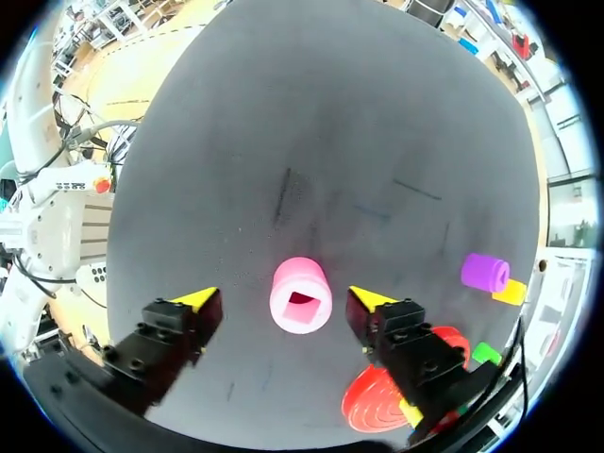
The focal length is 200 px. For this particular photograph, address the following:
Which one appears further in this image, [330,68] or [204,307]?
[330,68]

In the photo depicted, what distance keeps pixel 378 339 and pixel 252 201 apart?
12.4 cm

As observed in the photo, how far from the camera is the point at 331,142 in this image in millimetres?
148

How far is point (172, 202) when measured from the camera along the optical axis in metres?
0.153

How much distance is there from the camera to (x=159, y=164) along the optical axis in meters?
0.153

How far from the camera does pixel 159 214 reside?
0.153 meters

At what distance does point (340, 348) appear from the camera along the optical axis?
0.478 feet

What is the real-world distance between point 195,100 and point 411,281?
0.261m

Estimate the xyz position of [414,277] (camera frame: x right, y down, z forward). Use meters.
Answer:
(0.107, 0.049, 0.144)

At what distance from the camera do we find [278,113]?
5.90 inches

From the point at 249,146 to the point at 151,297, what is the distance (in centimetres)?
17.4

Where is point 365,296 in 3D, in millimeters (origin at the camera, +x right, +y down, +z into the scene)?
(38, 39, 92)

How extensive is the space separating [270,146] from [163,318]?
13.7 centimetres

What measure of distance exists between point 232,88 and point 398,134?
0.158m

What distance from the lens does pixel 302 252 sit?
14.8 cm

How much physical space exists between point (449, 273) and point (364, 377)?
0.131 m

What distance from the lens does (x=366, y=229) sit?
14.7 centimetres

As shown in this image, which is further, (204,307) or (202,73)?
(202,73)

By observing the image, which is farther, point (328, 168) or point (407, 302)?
point (328, 168)

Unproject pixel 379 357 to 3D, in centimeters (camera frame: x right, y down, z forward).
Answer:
(3.7, 5.7, 6.2)

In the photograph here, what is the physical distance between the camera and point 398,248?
145 mm
